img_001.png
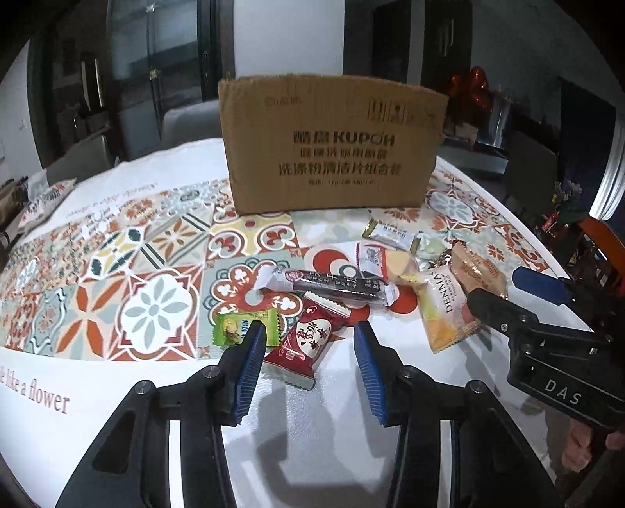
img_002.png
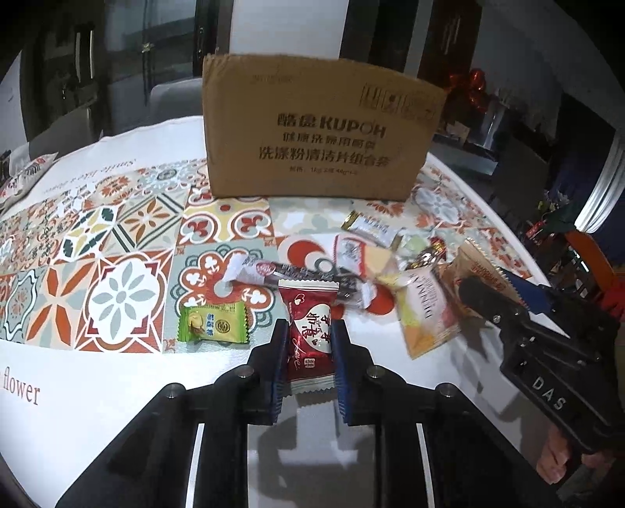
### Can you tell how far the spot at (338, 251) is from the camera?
192 mm.

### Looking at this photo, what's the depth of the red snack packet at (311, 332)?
115 mm.

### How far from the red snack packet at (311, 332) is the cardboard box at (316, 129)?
174 mm.

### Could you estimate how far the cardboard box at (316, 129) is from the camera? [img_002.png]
192 mm.

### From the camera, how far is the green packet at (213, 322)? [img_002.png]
136 mm.

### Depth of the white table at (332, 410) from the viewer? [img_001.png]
125 mm.

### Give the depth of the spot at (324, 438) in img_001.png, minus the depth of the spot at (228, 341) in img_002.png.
-30 mm.

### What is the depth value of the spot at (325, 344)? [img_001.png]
154 mm.

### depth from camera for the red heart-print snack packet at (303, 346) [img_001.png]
137 mm.

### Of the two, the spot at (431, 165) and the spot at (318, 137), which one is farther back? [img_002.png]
The spot at (431, 165).

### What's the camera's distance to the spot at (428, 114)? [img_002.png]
182 mm.

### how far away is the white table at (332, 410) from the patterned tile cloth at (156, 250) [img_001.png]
230 mm.

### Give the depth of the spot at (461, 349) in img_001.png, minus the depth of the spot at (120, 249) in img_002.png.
-31 mm.

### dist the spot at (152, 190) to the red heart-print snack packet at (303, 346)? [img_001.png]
377 mm.

